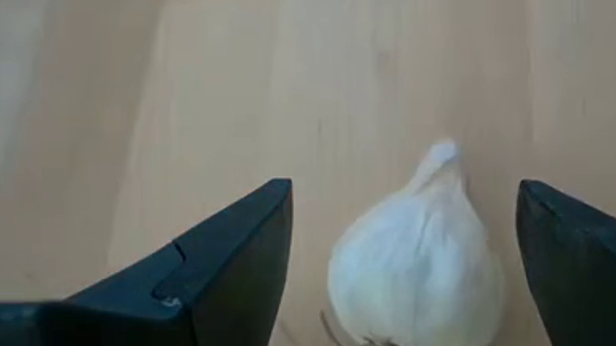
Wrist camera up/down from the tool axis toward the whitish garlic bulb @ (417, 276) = down
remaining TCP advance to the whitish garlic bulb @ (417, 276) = 1.4 cm
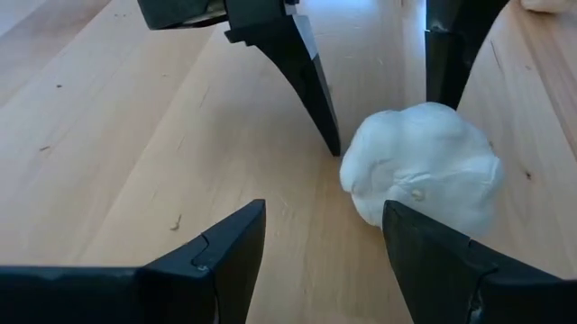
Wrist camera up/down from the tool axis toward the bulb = up
